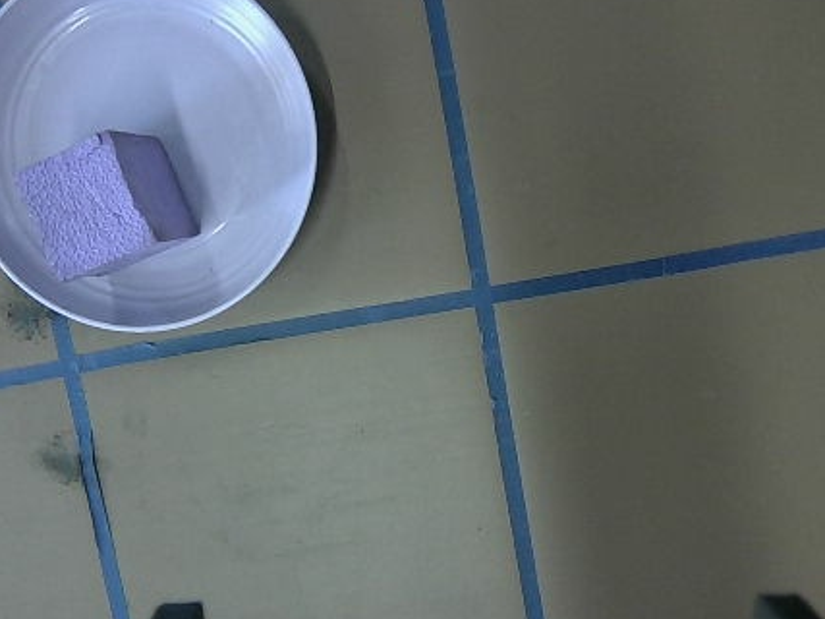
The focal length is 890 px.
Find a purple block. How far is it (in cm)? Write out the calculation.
Pixel: (109, 207)
Opposite edges: (39, 230), (172, 174)
Span in pixels = √((172 - 39)² + (230 - 174)²) = 144 px
Real span ≈ 7.4 cm
Depth = focal length · real span / span in pixels = 890 · 7.4 / 144 = 45.7 cm
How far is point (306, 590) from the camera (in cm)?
51.5
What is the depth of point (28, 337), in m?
0.514
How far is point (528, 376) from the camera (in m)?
0.491
